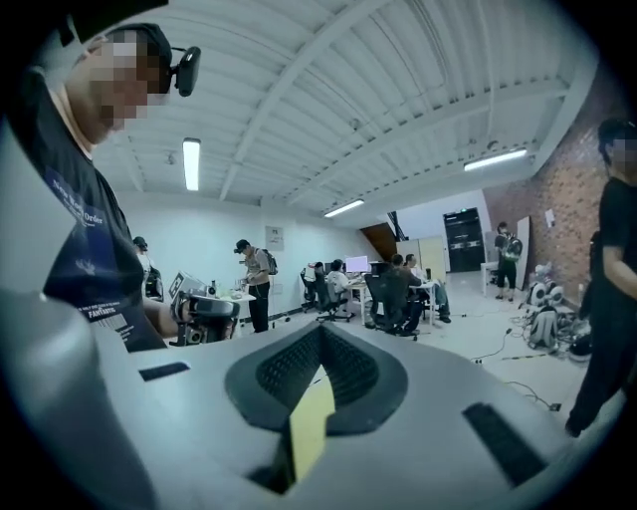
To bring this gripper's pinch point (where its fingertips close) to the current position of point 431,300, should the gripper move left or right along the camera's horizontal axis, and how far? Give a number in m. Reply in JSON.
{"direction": "right", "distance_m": 1.618}

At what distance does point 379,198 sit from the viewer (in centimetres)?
394.6

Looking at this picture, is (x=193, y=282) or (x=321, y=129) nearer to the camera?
(x=193, y=282)

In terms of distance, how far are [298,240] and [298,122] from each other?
282.8cm

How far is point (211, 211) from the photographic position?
2791mm

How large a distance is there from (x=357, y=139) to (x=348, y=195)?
1.99 metres

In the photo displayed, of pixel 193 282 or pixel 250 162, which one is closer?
pixel 193 282

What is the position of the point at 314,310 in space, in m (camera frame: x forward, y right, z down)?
(3.736, -0.167, 1.535)

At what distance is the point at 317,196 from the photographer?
3.81 m

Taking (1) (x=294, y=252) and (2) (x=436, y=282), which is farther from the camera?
(1) (x=294, y=252)

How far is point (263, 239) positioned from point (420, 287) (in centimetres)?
325.6

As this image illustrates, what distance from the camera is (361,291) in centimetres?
257.9

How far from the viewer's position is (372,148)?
1.92 m

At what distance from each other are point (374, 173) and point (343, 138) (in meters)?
1.24

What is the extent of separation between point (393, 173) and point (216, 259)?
4138 millimetres

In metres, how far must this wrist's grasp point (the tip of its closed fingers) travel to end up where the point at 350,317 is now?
3.16

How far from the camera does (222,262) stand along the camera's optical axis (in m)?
2.83

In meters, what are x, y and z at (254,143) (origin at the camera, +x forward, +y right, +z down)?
(1.823, -0.967, -1.566)

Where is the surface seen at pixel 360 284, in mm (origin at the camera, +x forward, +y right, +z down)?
(2761, 764, 633)

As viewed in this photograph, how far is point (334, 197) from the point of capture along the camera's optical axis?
3.84 meters

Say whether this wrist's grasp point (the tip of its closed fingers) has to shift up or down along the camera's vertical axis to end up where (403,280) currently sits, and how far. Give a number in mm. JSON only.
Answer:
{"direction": "down", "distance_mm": 314}

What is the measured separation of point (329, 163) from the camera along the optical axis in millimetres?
2493

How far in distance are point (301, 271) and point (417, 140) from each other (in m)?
3.74

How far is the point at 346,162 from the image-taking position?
2.28 m

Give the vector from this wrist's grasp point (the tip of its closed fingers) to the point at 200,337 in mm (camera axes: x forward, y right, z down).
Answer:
(107, -216, 108)

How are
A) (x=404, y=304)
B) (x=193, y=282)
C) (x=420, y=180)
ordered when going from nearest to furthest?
(x=193, y=282) < (x=404, y=304) < (x=420, y=180)

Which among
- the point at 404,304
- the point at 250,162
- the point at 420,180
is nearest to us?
the point at 404,304
